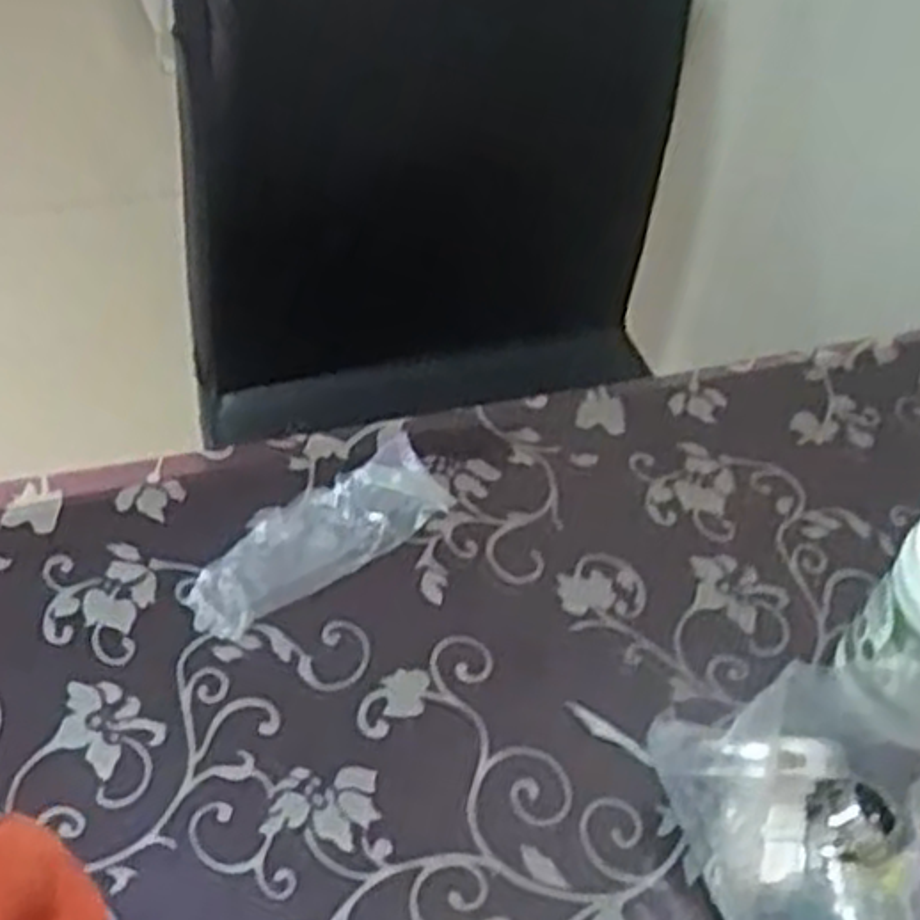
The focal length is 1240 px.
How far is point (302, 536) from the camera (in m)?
0.637
